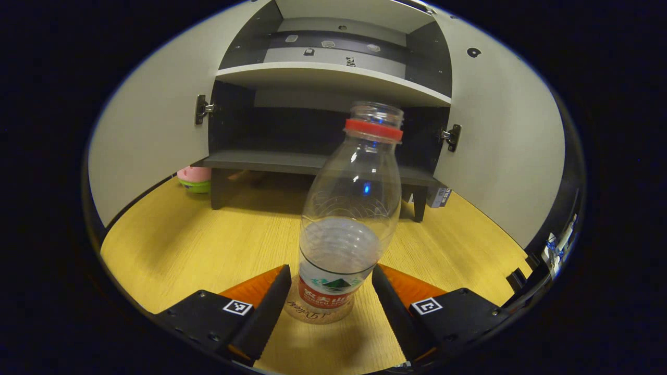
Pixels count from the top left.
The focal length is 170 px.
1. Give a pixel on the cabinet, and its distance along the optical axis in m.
(312, 162), 0.272 meters
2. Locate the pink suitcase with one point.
No pink suitcase in this image
